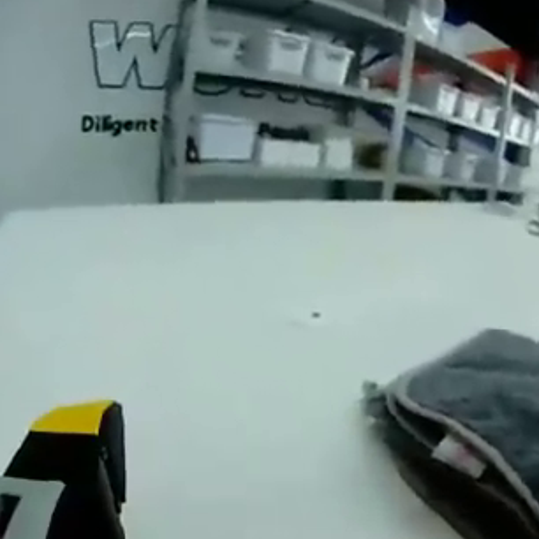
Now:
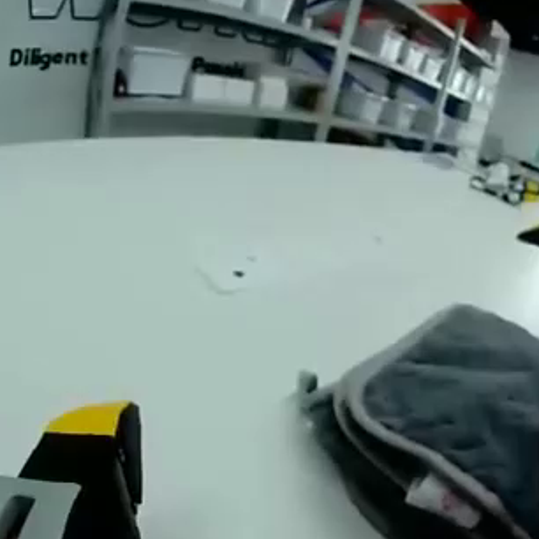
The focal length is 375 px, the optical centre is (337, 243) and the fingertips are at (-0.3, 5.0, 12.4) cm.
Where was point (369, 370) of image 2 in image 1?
[414, 372]
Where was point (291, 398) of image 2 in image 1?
[356, 403]
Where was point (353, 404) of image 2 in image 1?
[399, 391]
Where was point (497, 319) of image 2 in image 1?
[525, 339]
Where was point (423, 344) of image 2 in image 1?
[458, 354]
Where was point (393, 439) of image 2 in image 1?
[425, 411]
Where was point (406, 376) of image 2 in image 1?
[441, 375]
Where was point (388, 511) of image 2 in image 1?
[426, 476]
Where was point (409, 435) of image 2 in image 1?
[437, 409]
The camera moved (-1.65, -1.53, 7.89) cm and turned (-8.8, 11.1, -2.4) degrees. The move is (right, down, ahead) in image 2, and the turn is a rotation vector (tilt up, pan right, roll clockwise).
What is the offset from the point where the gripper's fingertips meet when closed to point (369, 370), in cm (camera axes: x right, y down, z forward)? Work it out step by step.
In image 1: (414, 372)
Lens distortion: small
With the camera's turn undone = (414, 372) rotated by (8.8, -11.1, 2.4) degrees = (335, 310)
Disparity in y = 310 - 370 = -60 px
Pixels from centre = 310 - 243 = 67 px
Depth = (focal length * move down - pixels from centre * move ahead) / disparity = (375 * (-1.53) - 67 * 7.89) / (-60) = (-573.75 - 528.63) / (-60) = -1102.38 / (-60) = 18.4 cm
Right of the camera: about 1.6 cm
Down from the camera: about 6.5 cm
Offset = (right, down, depth) - fingertips = (1.6, 6.5, 18.4) - (-0.3, 5.0, 12.4) = (1.9, 1.5, 6.0) cm
Is that point where the fingertips would close? no
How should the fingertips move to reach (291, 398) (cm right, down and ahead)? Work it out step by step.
In image 1: (356, 403)
Lens distortion: significant, but it mostly cancels in the depth
With the camera's turn undone = (356, 403) rotated by (8.8, -11.1, 2.4) degrees = (278, 339)
Disparity in y = 339 - 398 = -59 px
Pixels from centre = 339 - 243 = 96 px
Depth = (focal length * move down - pixels from centre * move ahead) / disparity = (375 * (-1.53) - 96 * 7.89) / (-59) = (-573.75 - 757.44) / (-59) = -1331.19 / (-59) = 22.6 cm
Right of the camera: about -3.0 cm
Down from the camera: about 10.0 cm
Offset = (right, down, depth) - fingertips = (-3.0, 10.0, 22.6) - (-0.3, 5.0, 12.4) = (-2.7, 5.0, 10.2) cm
Is that point where the fingertips would close? no
